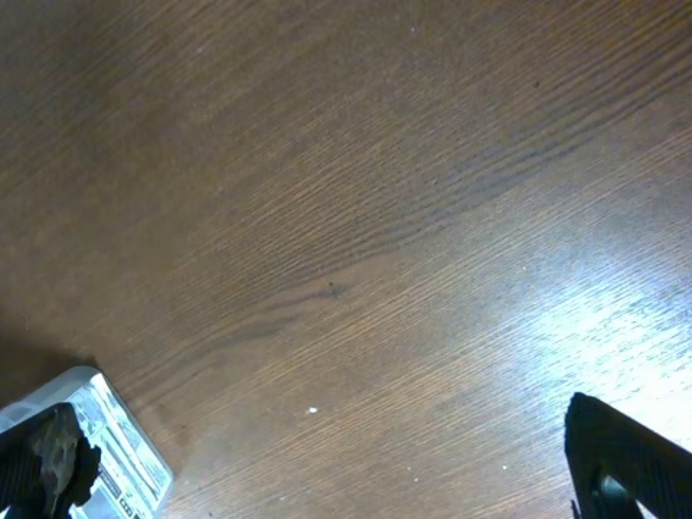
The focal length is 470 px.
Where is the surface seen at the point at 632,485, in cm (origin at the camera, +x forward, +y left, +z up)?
(7.5, -4.3, -3.4)

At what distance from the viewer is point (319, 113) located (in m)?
0.278

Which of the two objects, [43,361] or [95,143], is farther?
[43,361]

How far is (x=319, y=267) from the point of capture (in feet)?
0.971

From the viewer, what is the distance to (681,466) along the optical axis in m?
0.070

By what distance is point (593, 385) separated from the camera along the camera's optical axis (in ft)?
1.021

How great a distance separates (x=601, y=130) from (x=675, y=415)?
188mm

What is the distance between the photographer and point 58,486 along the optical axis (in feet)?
0.255

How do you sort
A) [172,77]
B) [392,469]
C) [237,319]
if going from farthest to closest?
[392,469] → [237,319] → [172,77]

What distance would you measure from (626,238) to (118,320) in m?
0.324

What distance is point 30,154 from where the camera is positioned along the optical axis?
11.10 inches

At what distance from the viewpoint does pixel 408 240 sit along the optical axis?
0.961 ft

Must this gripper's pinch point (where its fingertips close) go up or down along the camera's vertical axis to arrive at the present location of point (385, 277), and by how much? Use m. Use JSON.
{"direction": "up", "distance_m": 0.023}

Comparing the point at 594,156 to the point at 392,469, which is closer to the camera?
the point at 594,156

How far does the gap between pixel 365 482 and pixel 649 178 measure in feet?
0.858

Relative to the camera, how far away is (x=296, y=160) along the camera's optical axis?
283 millimetres

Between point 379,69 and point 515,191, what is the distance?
107mm

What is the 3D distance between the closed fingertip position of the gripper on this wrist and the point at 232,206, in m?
0.215

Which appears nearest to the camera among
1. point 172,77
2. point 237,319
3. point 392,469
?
point 172,77

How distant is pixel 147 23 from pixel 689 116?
31.7 centimetres

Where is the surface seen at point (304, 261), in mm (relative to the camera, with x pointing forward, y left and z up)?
(295, 27, -1)

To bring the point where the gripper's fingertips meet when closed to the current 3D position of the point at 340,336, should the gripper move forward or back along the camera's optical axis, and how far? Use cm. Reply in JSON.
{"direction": "forward", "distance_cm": 21.1}

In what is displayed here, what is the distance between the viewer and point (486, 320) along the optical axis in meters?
0.303

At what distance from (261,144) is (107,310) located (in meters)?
0.152

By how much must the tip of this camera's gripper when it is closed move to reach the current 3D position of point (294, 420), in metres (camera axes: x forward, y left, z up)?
(0.222, 0.027, -0.075)

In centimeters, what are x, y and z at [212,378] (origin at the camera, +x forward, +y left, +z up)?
(31.1, 9.1, -8.1)

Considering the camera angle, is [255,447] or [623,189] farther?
[255,447]
